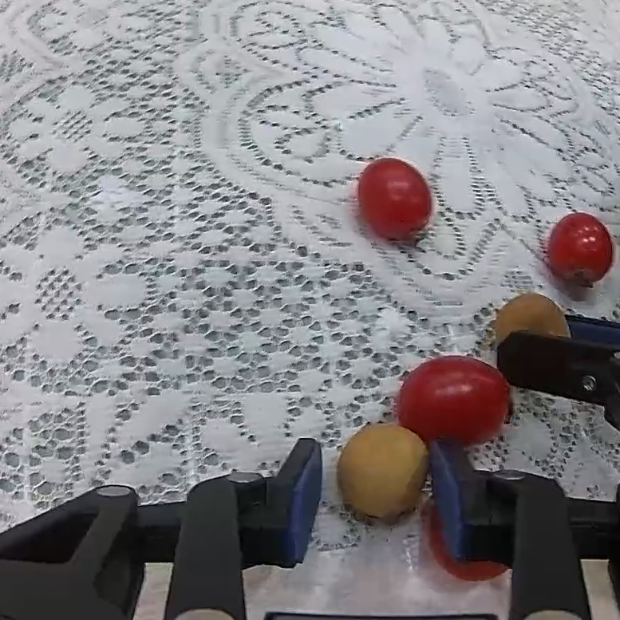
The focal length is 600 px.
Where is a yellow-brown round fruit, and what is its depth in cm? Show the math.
Pixel: (381, 470)
Edge pixels: (375, 520), (387, 422)
Size in pixels = sqrt((387 - 375)^2 + (520 - 422)^2) = 99 px
Real size ≈ 2.8 cm
Distance = focal length * real size / size in pixels = 600 * 2.8 / 99 = 17.0 cm
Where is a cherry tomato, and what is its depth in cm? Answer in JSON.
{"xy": [452, 400], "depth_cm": 17.0}
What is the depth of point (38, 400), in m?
0.15
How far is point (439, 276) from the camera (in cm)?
22.4
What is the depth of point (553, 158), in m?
0.30
